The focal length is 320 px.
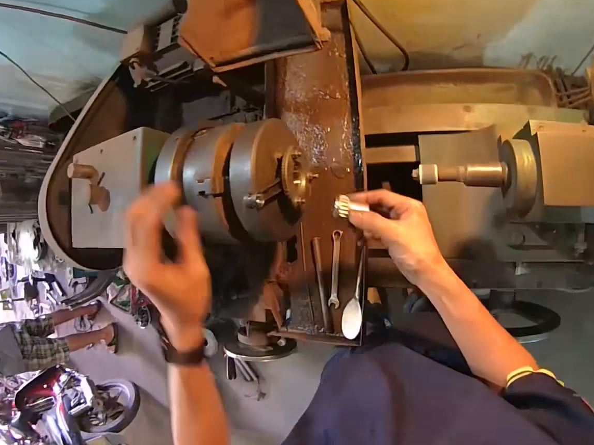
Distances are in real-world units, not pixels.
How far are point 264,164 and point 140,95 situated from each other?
49.3 centimetres

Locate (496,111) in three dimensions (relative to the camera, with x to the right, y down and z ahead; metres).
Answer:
(0.334, -0.192, 0.437)

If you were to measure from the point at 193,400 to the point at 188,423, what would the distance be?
37mm

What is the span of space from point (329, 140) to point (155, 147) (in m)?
0.30

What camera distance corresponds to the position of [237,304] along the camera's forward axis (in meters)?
0.62

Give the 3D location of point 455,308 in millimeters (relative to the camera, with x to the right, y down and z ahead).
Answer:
(178, 93, 317)

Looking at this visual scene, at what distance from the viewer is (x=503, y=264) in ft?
1.47

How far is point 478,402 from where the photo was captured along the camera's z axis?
0.26 metres

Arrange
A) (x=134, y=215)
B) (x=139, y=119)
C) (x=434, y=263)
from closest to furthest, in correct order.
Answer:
(x=134, y=215) < (x=434, y=263) < (x=139, y=119)

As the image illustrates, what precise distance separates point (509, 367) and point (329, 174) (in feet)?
1.37

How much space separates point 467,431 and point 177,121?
2.553 ft

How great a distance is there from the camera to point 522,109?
16.23 inches

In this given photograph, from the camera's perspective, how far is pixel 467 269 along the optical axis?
49.0 cm

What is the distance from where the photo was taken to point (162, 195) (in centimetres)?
25.4

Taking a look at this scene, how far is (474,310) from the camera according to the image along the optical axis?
30.9cm

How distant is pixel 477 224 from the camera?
459 mm

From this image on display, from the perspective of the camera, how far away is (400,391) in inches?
12.89

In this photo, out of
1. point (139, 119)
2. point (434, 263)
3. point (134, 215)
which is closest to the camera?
point (134, 215)

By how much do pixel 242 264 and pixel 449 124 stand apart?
1.544ft

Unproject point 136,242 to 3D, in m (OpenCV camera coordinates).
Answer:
(-0.137, 0.015, 0.248)

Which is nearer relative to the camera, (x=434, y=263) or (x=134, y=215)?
(x=134, y=215)
